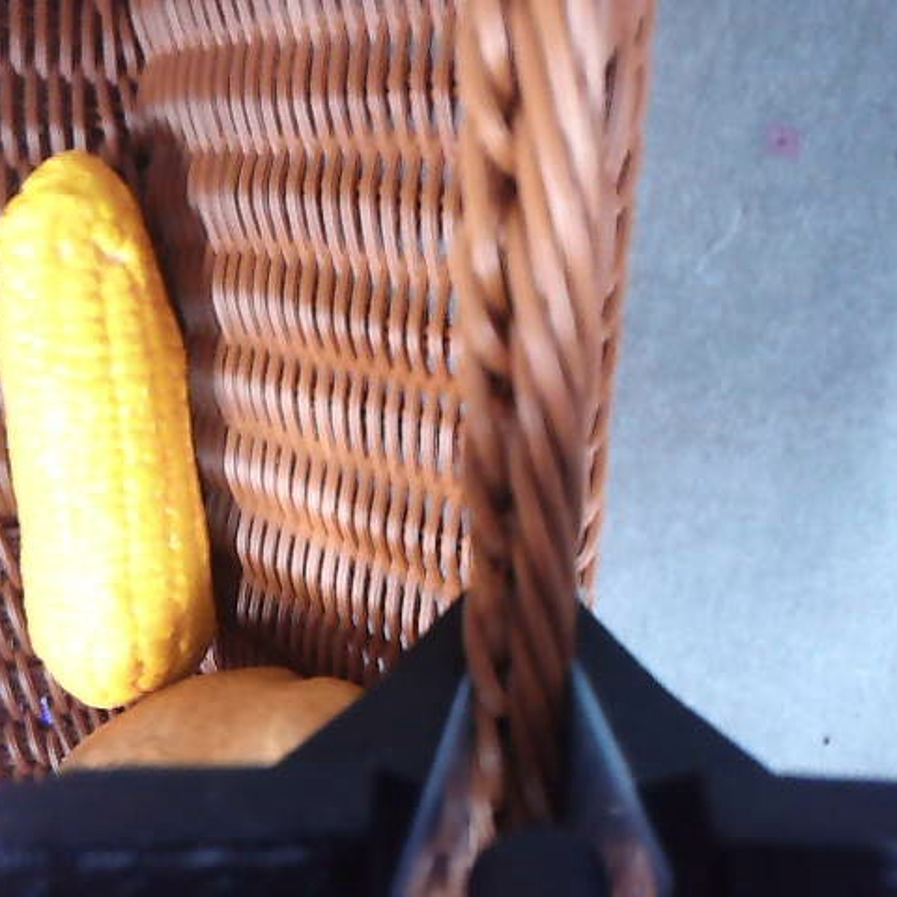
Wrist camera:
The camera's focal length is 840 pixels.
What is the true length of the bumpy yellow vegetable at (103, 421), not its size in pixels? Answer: 5.3 in
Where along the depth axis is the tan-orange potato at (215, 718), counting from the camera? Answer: 7.5 in
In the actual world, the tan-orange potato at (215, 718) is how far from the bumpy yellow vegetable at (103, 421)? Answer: 2.9 in
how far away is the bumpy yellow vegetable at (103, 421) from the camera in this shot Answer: 7.9 in
